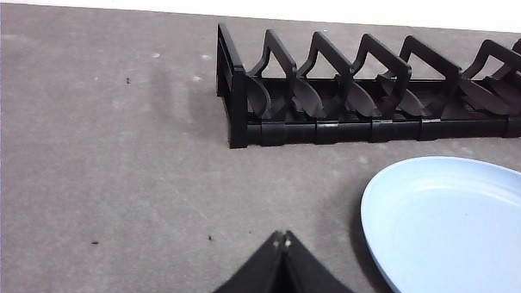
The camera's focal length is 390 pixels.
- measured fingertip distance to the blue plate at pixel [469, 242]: 8.4 in
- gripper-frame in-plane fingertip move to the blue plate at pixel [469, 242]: right: 5.5 in, down: 3.3 in
